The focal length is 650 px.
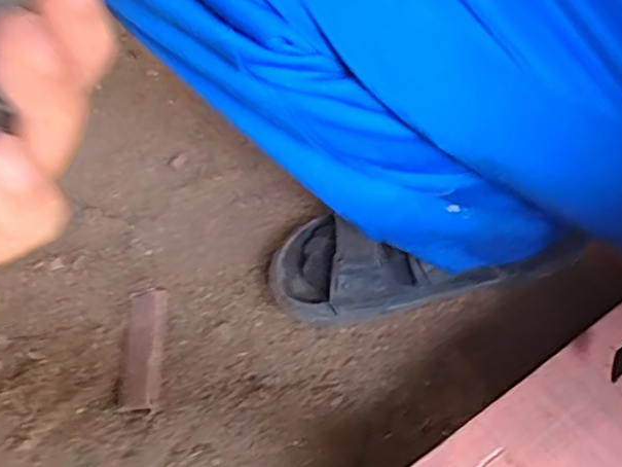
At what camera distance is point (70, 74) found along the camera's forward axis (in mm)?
151

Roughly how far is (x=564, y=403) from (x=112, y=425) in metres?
0.330

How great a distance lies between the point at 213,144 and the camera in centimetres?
68.9

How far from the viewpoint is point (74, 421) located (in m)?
0.498

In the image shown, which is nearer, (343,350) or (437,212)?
(437,212)

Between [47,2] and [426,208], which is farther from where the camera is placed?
[426,208]

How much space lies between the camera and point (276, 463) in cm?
47.1

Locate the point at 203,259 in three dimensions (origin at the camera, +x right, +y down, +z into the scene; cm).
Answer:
(-9.9, 2.4, 59.6)

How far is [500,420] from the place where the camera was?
16.75 inches

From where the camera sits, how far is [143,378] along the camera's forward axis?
516mm

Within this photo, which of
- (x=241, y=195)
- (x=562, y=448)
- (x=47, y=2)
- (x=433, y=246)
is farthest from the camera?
(x=241, y=195)

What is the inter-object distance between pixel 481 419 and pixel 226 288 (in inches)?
9.81

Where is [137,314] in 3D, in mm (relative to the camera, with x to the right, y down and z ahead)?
(-145, 67, 540)

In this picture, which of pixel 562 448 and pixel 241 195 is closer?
pixel 562 448

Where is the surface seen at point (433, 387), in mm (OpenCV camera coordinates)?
(95, 120, 501)

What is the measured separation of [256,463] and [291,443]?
29 millimetres

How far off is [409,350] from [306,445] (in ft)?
0.373

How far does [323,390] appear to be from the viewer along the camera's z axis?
19.88 inches

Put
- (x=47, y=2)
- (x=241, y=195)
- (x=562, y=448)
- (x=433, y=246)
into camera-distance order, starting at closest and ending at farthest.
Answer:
(x=47, y=2) → (x=562, y=448) → (x=433, y=246) → (x=241, y=195)

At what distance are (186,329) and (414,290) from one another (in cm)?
19.4

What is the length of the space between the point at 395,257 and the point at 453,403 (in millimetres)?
120

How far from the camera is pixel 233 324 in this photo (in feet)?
1.801

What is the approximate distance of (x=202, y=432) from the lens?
0.491 m
